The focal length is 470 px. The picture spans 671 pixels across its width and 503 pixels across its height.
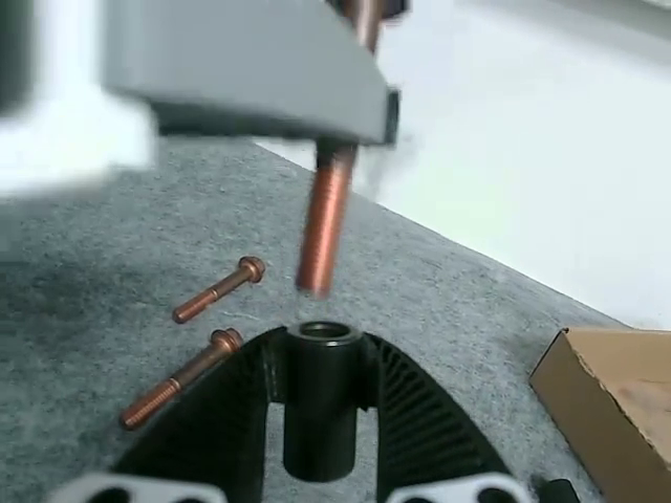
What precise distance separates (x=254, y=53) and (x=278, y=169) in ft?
1.488

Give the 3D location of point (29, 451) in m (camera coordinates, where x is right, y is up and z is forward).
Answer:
(-0.137, -0.085, 0.202)

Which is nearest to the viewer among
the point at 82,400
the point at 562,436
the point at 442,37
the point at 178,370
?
the point at 82,400

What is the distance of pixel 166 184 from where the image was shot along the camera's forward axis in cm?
42.0

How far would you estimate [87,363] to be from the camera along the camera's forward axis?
24.6 cm

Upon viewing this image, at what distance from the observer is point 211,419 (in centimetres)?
8.9

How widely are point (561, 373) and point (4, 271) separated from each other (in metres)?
0.347

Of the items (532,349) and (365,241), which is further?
(365,241)

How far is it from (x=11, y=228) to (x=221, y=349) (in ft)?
0.573

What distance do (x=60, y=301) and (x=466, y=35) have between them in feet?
1.197

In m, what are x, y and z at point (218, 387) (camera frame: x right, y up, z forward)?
(-0.027, -0.028, 0.098)

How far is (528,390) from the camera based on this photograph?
325 mm

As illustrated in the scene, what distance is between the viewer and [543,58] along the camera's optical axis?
0.385m

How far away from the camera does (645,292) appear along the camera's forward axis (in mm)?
420

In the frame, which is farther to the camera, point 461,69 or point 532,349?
point 461,69

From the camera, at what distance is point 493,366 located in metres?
0.336

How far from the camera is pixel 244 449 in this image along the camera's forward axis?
8.5 centimetres

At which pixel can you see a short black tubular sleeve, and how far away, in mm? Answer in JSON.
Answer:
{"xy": [319, 418], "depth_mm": 114}
